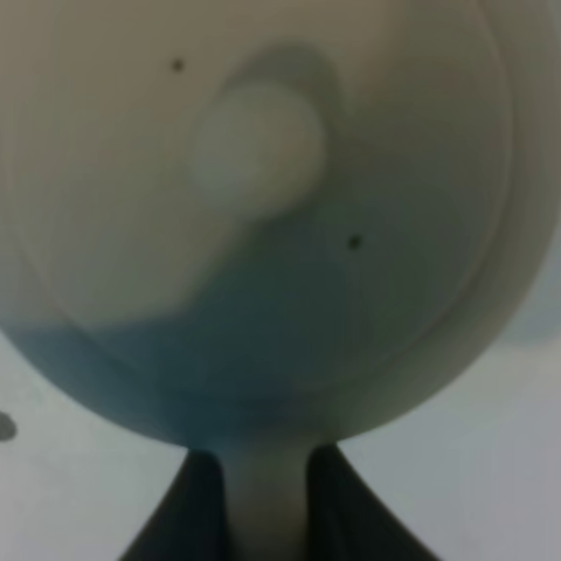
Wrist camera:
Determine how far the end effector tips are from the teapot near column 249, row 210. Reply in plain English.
Straight-line range from the fingertips to the teapot near column 249, row 210: 0.05m.
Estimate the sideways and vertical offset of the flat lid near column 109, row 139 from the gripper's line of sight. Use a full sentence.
To aim the arm at the flat lid near column 109, row 139, jog it 0.02m to the left and 0.05m up.
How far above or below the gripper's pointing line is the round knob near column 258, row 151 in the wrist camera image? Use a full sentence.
Looking through the wrist camera, the vertical separation between the gripper's forward line and the round knob near column 258, row 151 is 0.04m up.
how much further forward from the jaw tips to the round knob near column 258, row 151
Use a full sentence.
Only counting the approach direction, the round knob near column 258, row 151 is forward of the fingertip plane by 0.04m.
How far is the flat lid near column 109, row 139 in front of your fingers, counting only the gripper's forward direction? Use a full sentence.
Counting only the direction the gripper points, the flat lid near column 109, row 139 is ahead of the jaw tips by 0.04m.
